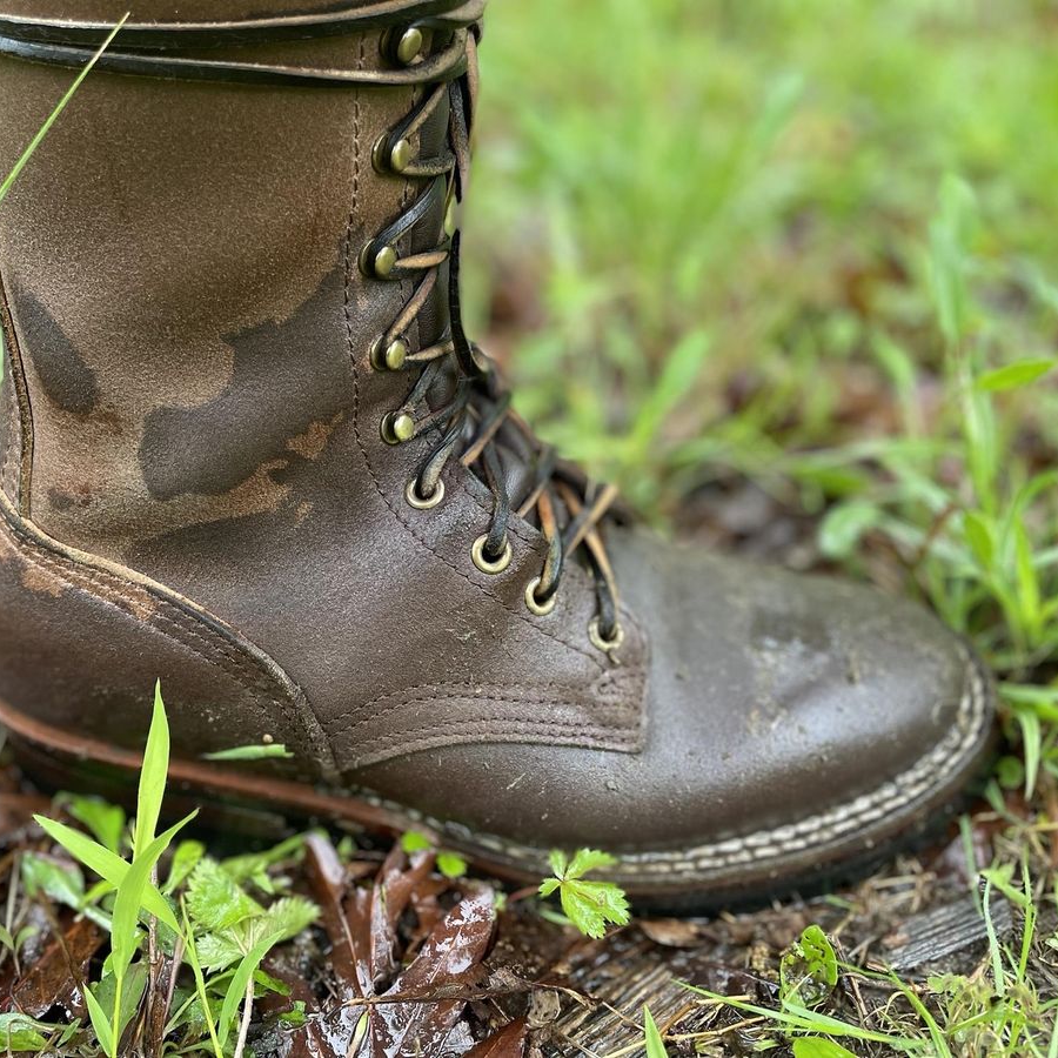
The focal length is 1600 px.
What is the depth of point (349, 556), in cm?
44.7
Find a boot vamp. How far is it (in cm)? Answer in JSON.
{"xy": [730, 715], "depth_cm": 47.3}
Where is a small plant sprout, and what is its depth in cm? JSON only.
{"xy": [586, 891], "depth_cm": 43.5}
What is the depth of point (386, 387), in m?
0.436
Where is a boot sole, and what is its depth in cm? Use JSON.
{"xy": [514, 861], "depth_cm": 47.6}
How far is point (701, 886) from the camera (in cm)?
47.0
